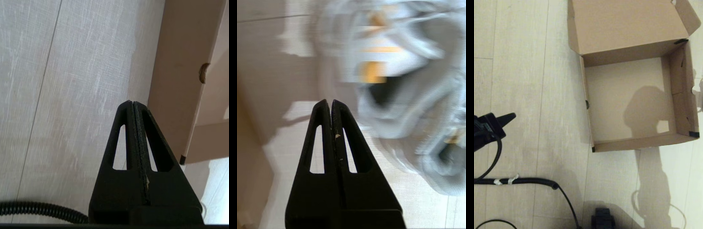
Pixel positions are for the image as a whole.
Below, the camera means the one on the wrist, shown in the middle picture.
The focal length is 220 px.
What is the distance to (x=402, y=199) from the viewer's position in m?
0.34

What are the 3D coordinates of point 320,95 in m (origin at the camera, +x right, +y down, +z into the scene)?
(-0.041, -0.024, 0.274)

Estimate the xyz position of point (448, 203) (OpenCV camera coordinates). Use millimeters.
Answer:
(144, 134, 354)

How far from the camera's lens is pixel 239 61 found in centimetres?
24.6

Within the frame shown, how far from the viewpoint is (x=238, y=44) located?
0.24 metres

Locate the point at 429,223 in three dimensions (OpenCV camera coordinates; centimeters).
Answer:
(11.9, 17.0, 36.1)

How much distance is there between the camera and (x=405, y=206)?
346 millimetres

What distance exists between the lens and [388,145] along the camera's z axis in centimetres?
29.8

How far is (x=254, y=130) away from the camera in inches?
10.49

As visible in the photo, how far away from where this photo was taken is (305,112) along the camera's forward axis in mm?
278

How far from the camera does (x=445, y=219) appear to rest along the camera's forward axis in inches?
14.26

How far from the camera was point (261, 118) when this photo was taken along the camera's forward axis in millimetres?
269
